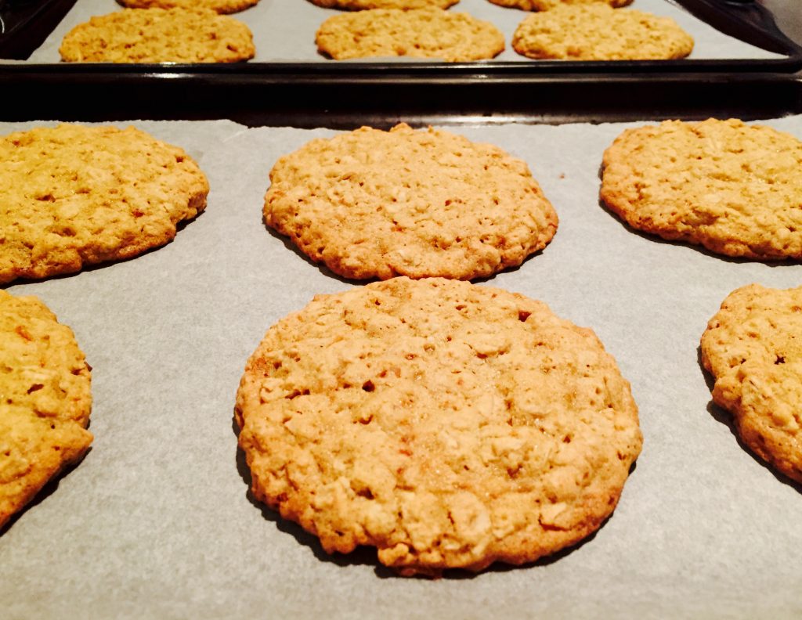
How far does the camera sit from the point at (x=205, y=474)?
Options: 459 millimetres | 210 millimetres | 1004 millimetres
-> 210 millimetres
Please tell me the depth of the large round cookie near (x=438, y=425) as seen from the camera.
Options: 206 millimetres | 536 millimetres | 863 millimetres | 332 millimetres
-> 206 millimetres
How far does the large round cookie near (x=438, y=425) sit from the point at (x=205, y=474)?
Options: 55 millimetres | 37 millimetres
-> 55 millimetres
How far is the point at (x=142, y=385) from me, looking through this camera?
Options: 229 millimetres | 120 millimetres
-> 229 millimetres
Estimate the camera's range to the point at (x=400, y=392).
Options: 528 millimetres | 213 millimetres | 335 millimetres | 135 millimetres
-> 213 millimetres
